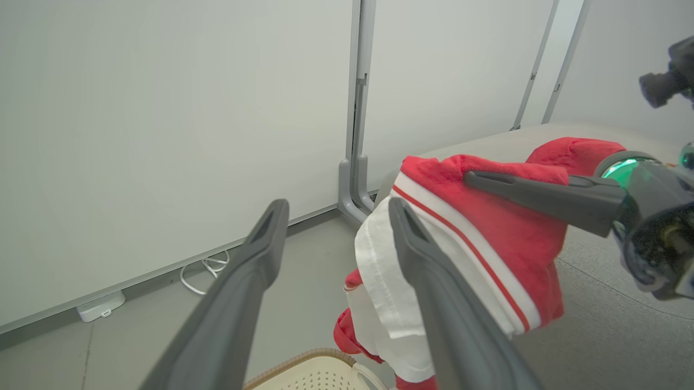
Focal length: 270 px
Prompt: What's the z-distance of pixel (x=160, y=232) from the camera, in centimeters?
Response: 62.2 centimeters

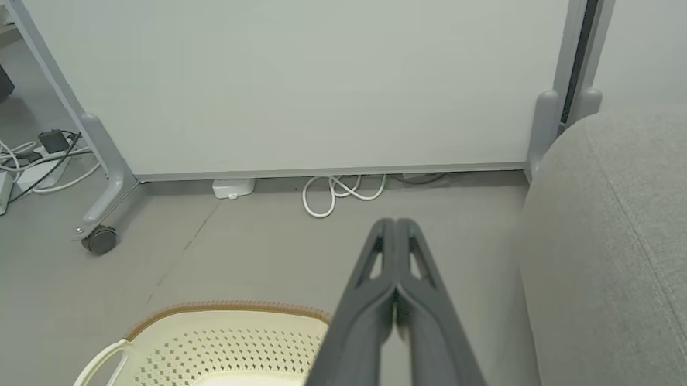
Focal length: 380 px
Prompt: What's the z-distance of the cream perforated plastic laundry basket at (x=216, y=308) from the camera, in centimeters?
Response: 51.2 centimeters

